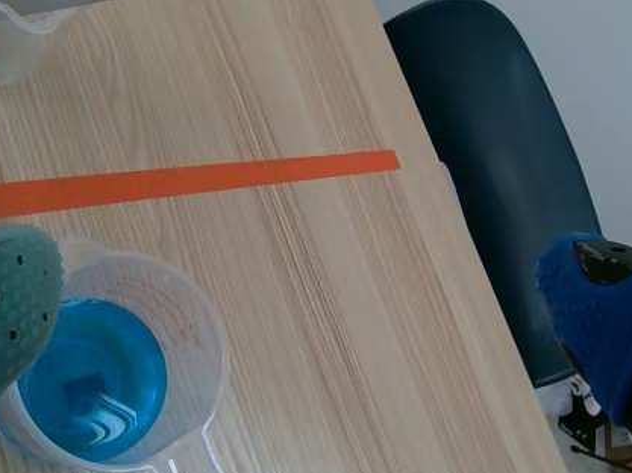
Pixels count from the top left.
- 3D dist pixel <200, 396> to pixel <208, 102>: 24 cm
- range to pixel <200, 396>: 29 cm
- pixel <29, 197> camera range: 34 cm
